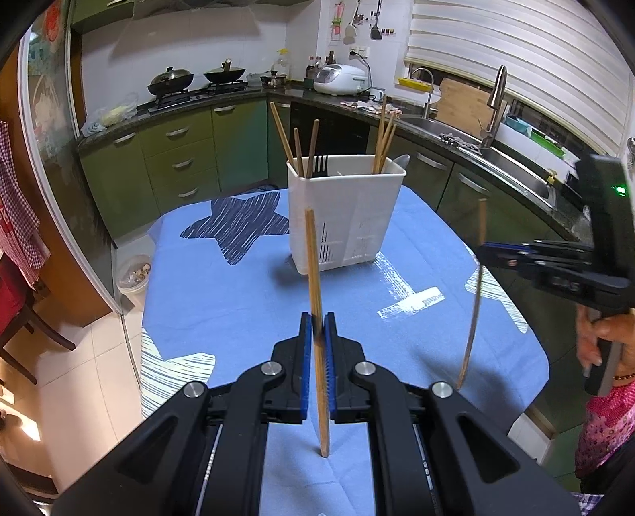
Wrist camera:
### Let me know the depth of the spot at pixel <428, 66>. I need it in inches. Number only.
41.5

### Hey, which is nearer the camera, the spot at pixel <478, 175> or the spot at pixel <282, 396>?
spot at pixel <282, 396>

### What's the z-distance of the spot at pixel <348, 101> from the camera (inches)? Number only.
43.6

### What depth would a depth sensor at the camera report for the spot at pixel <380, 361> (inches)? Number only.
10.9

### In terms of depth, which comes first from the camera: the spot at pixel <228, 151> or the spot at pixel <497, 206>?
spot at pixel <497, 206>

